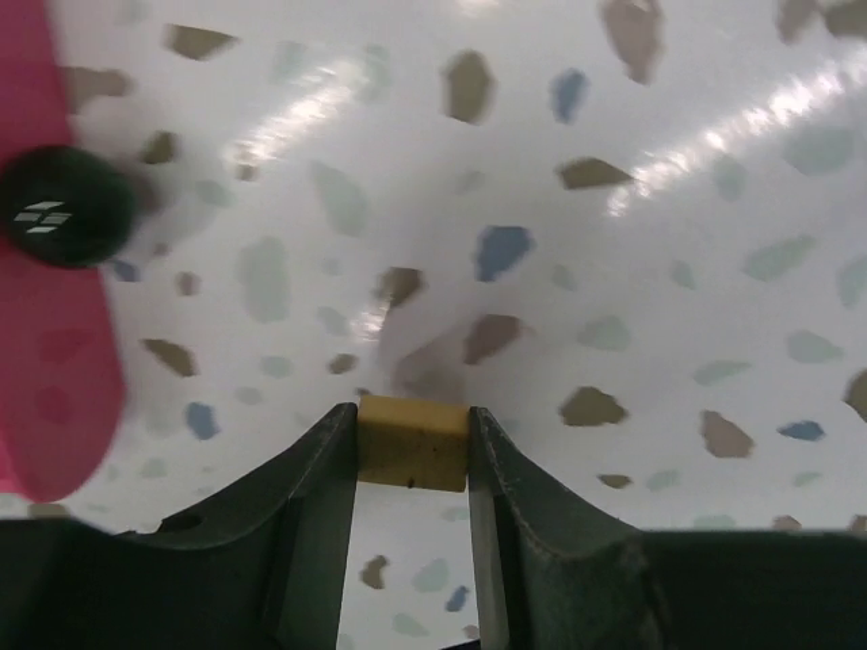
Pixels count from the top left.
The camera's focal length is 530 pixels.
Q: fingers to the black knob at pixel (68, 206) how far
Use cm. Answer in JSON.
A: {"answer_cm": 10}
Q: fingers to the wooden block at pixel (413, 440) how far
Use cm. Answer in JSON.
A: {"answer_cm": 1}
